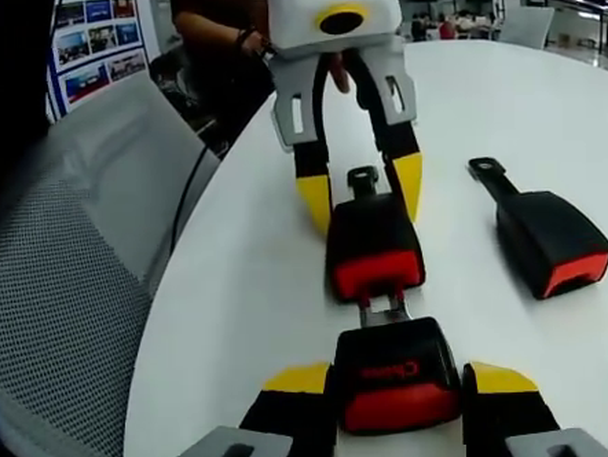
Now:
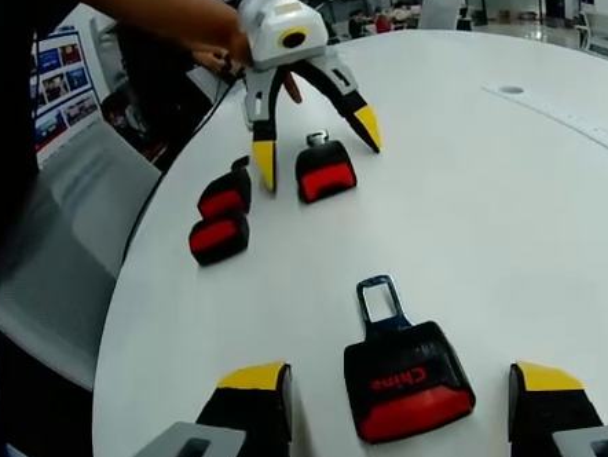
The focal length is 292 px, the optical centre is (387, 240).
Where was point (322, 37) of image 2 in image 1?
moved
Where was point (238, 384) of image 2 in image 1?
on the gripper
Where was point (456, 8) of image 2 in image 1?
[543, 28]
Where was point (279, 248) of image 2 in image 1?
hidden
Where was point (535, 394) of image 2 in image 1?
on the gripper
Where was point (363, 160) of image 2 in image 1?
hidden
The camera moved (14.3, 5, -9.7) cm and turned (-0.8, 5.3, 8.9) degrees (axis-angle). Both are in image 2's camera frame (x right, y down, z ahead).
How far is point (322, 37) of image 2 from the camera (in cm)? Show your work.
In image 1: it moved, so can't triangulate
Depth by eye ≈ 20.6 cm
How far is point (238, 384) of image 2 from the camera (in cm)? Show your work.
In image 1: it moves with the camera, so can't triangulate
Depth by eye ≈ 8.4 cm
